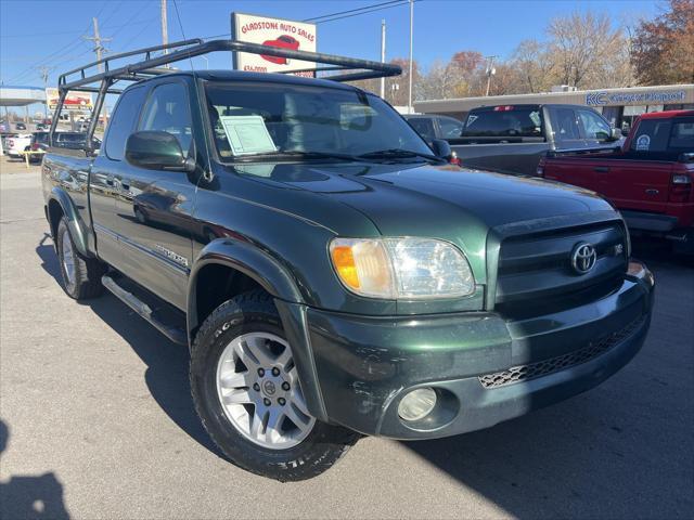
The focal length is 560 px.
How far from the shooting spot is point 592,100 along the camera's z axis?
108 feet

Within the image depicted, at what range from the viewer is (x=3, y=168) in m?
27.4

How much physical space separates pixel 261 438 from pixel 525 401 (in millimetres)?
1208

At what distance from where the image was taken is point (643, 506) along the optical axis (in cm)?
248

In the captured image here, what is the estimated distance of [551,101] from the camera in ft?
114

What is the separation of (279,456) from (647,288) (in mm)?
2065

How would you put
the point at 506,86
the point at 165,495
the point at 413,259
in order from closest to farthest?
the point at 413,259 → the point at 165,495 → the point at 506,86

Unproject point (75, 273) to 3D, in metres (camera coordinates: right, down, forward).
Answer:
(-2.55, 0.13, 5.30)

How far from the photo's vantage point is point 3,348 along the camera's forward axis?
4.32 meters

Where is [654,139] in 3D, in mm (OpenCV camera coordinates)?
(4414, -1736, 8102)

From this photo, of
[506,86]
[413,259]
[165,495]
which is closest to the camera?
[413,259]

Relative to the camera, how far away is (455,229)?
88.5 inches

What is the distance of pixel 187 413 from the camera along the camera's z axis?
3.29 metres

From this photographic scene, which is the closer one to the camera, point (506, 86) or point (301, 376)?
point (301, 376)

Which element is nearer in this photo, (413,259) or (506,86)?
(413,259)

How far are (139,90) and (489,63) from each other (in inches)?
2681

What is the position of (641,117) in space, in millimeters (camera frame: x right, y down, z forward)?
(4284, -2075, 8211)

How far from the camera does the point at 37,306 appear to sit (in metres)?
5.41

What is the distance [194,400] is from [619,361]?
205 centimetres

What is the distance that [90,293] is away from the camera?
213 inches

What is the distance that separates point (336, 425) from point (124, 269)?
2470mm

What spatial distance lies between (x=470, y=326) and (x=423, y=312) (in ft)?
0.61

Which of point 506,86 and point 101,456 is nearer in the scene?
point 101,456
